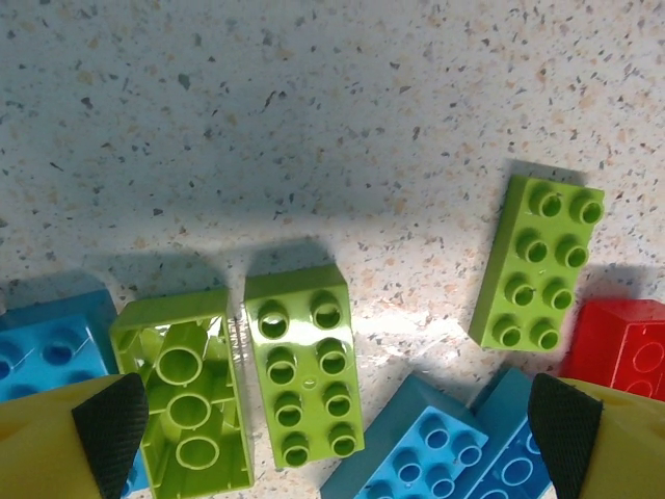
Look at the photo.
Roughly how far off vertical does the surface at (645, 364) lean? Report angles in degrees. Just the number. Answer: 87
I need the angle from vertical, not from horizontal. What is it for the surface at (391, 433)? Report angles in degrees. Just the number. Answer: 1
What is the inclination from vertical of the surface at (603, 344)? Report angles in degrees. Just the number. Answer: 1
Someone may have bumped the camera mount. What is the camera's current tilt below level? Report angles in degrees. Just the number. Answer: 71
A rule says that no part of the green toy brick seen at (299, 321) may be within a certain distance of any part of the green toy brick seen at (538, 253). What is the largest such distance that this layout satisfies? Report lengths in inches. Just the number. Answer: 1.9
